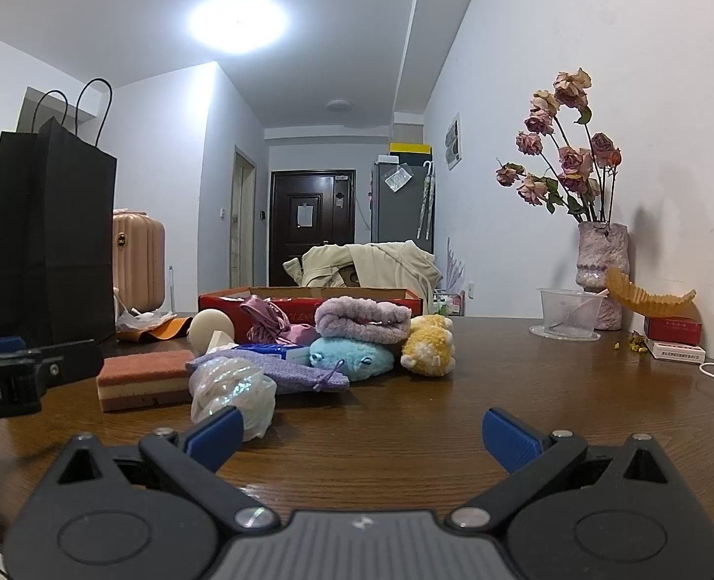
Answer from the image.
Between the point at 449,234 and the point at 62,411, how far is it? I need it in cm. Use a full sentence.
The actual distance between the point at 62,411 and the point at 449,234 is close to 268.3 cm.
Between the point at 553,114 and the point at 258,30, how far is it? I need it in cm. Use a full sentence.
The actual distance between the point at 258,30 and the point at 553,114 is close to 265.8 cm.
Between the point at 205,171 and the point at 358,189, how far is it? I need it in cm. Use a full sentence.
The actual distance between the point at 358,189 and the point at 205,171 is close to 248.5 cm.
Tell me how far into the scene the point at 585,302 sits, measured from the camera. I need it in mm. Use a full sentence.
Measured from the camera, the point at 585,302 is 584 mm away.
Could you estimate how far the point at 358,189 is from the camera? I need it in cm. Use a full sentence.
From the viewpoint of this photo, the point at 358,189 is 494.6 cm away.
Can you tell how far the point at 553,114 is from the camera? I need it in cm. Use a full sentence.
The z-distance from the camera to the point at 553,114 is 71.2 cm.
